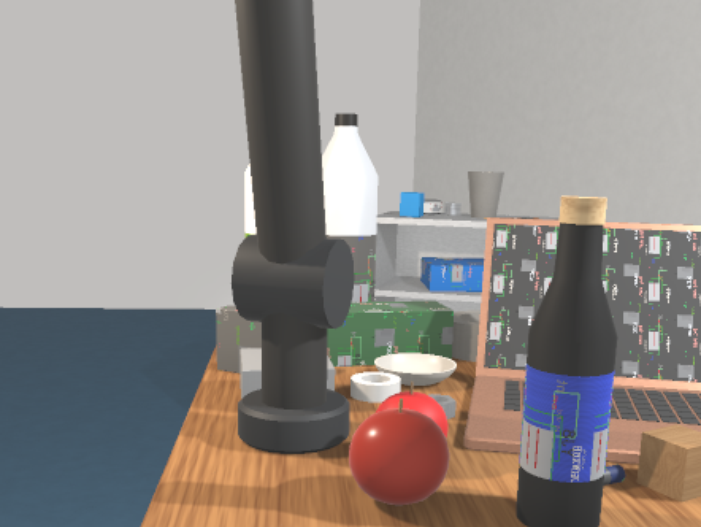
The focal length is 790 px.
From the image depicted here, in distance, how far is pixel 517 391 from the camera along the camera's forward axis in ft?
2.76

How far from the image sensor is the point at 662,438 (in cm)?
60.8

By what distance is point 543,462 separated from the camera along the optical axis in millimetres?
533

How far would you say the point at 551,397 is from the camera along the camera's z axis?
0.53 meters

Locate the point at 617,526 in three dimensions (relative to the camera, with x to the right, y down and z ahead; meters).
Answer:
(0.192, 0.188, 0.549)

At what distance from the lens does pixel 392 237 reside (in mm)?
2059

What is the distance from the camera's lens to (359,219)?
1045 millimetres

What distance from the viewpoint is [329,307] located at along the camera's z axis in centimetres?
67.4

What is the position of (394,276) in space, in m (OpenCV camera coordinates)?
(0.115, 0.037, 2.102)

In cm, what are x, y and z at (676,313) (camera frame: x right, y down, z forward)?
(37.4, 5.7, 89.9)

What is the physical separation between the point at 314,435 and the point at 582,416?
9.80 inches

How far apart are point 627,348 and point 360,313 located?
31.7 centimetres

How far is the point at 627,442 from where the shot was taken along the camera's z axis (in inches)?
27.20

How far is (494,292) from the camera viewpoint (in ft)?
3.10
